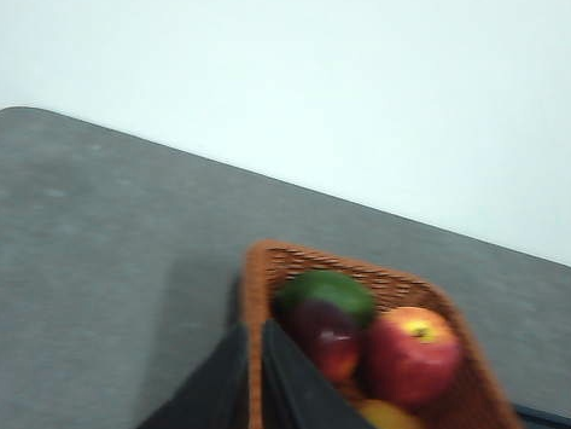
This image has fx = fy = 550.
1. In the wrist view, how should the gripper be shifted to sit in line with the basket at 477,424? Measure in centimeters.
right 15.7 centimeters, down 21.1 centimeters
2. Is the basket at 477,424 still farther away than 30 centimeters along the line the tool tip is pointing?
no
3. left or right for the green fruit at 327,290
right
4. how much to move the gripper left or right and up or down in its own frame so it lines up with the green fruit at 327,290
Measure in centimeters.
right 5.8 centimeters, down 14.9 centimeters
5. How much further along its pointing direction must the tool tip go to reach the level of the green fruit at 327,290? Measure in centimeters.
28.8 centimeters
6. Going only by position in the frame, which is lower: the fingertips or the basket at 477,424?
the basket at 477,424
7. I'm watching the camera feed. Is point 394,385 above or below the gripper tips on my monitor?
below
